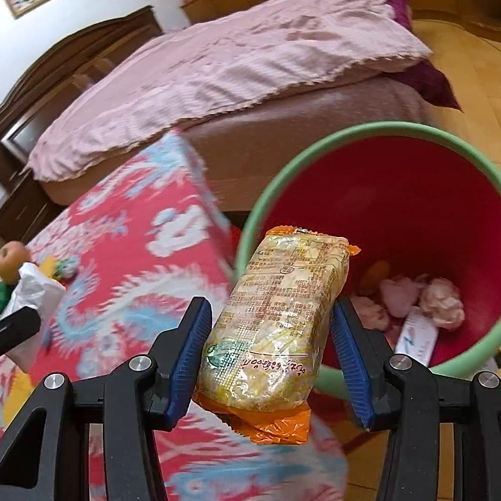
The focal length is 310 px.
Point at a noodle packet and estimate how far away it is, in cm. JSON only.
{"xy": [280, 326], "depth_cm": 9.9}
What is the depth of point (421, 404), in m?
0.059
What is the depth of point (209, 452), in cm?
13.7
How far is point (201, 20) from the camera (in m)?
2.739
